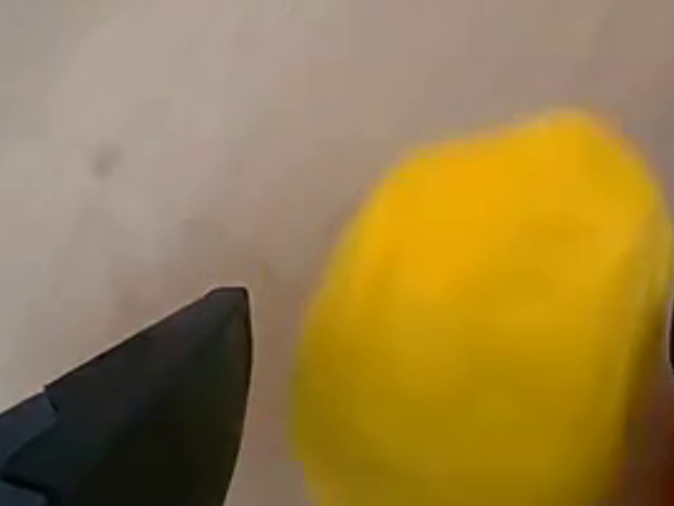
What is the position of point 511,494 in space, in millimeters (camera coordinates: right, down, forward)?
(22, 29, 101)

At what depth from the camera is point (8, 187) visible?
136 millimetres

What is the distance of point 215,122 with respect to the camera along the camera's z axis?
0.137m

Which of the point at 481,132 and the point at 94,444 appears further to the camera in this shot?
the point at 481,132

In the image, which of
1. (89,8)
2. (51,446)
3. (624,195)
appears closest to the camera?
(51,446)

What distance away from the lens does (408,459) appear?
0.101 m

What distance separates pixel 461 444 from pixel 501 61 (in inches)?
2.77

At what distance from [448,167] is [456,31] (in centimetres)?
4.6

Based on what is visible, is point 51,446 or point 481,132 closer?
point 51,446

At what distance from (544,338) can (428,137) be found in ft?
0.172

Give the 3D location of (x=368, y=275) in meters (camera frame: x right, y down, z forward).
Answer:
(0.004, 0.003, 0.101)

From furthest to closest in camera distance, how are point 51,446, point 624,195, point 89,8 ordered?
point 89,8 > point 624,195 > point 51,446

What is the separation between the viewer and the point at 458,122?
139 millimetres

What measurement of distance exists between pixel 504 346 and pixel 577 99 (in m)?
0.061

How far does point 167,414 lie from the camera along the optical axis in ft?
0.264

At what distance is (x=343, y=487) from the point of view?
108mm

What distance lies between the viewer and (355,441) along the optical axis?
0.340ft

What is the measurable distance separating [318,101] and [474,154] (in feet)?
0.142

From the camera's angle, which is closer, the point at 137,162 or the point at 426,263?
the point at 426,263

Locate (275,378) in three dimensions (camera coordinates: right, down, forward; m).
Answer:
(-0.010, 0.021, 0.138)

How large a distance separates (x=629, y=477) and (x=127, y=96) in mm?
107

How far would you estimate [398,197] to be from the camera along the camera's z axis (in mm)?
102

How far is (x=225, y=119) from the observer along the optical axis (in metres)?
0.137
